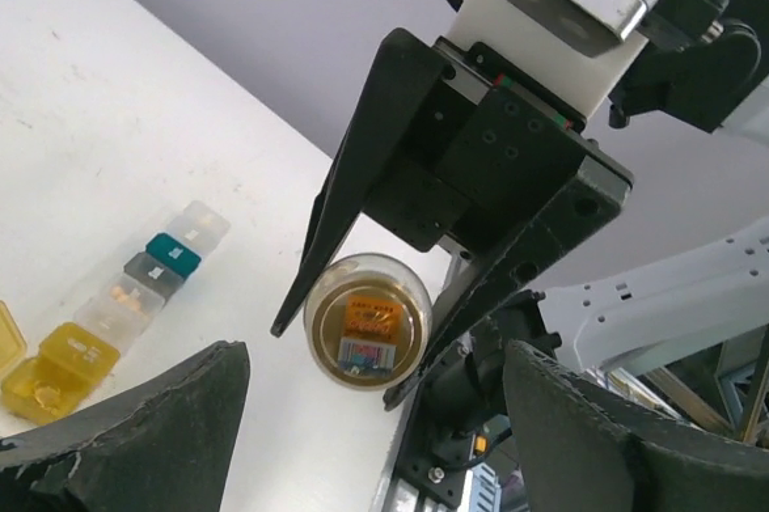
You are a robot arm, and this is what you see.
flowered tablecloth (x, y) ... can't see any flowered tablecloth
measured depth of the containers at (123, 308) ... 35.5 cm
